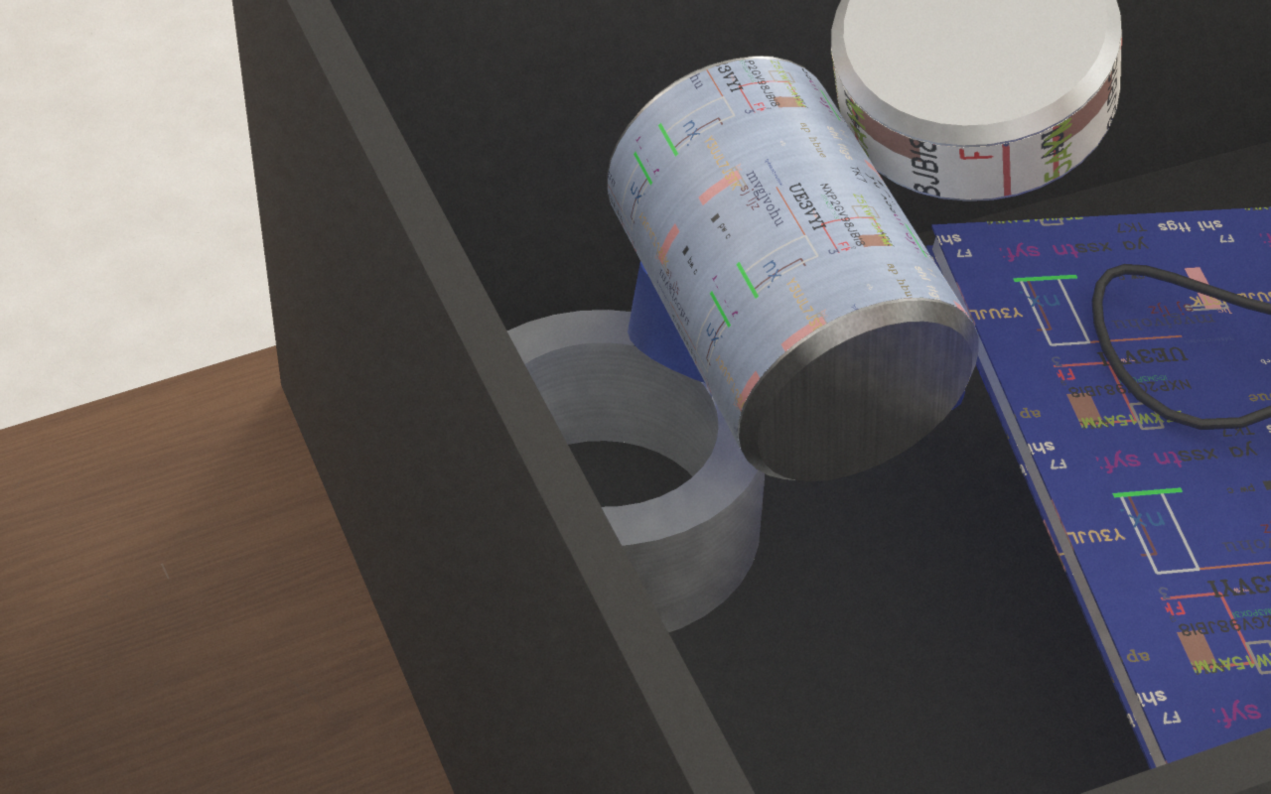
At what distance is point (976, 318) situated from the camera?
731 millimetres

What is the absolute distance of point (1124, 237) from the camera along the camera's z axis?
76.8 cm

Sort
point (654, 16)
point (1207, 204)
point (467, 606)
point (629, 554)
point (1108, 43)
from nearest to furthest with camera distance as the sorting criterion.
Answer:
1. point (467, 606)
2. point (1108, 43)
3. point (629, 554)
4. point (654, 16)
5. point (1207, 204)

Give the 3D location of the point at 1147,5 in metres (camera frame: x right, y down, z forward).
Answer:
(0.193, -0.147, 0.858)

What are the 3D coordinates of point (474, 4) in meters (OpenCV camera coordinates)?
(-0.052, -0.127, 0.737)

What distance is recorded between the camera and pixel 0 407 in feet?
6.733

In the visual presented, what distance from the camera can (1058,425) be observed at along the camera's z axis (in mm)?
701

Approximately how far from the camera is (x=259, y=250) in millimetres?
2210

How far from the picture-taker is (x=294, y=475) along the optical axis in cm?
80.1

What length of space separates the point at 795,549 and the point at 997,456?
0.087m

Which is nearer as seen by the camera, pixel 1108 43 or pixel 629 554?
pixel 1108 43

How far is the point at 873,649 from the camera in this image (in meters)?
0.746

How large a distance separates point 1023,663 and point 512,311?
0.750 ft

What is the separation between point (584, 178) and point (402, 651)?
186mm

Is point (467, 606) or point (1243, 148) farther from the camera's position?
point (1243, 148)

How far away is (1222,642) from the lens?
647 mm

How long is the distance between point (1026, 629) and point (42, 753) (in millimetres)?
319

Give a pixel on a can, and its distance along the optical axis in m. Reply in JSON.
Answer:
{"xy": [789, 270], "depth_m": 0.623}
